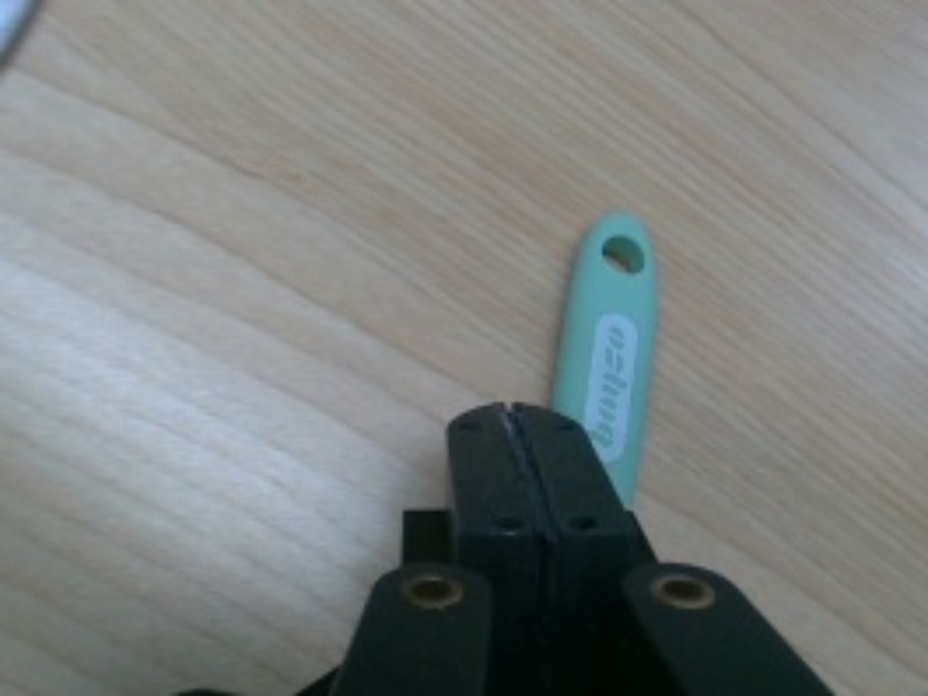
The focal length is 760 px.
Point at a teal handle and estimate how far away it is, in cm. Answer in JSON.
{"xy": [600, 382], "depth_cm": 12.4}
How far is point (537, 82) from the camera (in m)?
0.14
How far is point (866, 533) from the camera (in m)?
0.13
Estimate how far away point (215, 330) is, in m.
0.12
